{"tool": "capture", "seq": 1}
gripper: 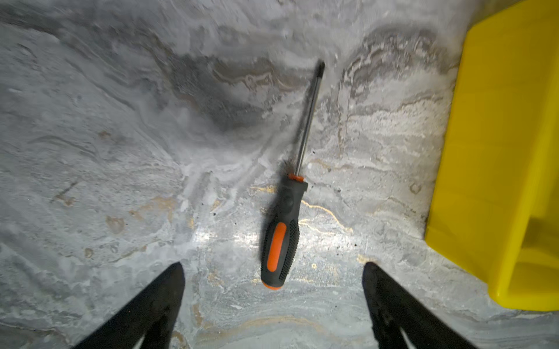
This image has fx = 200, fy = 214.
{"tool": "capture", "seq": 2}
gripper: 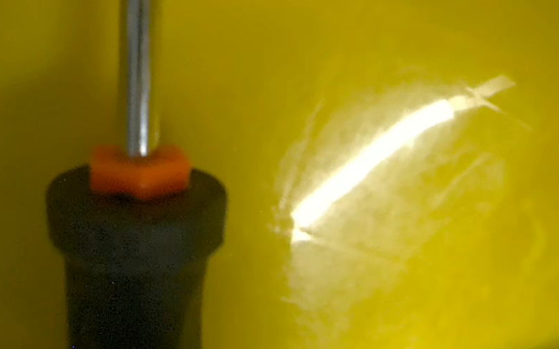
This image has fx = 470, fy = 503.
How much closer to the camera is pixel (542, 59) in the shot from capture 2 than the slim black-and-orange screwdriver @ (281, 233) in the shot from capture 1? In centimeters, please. 8.1
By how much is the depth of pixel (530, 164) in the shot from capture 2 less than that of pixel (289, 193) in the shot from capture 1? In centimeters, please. 8.0
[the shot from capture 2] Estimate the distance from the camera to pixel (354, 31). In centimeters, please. 8.2
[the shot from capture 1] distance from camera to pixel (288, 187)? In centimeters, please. 17.3
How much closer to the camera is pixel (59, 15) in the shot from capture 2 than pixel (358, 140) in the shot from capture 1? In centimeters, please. 12.5
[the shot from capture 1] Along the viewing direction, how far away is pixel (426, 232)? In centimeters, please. 21.8
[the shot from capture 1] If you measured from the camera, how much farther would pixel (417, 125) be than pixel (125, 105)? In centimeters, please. 3.9
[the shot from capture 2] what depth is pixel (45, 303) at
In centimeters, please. 8.6
